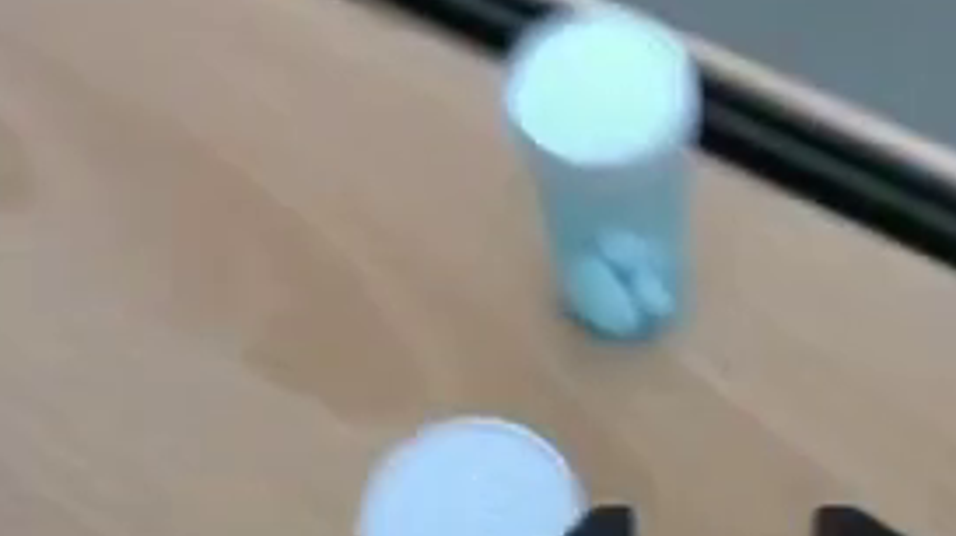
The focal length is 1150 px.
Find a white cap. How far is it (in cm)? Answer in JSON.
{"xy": [604, 89], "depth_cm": 15.9}
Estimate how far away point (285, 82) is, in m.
0.238
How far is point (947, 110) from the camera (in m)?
1.412
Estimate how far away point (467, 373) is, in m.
0.210
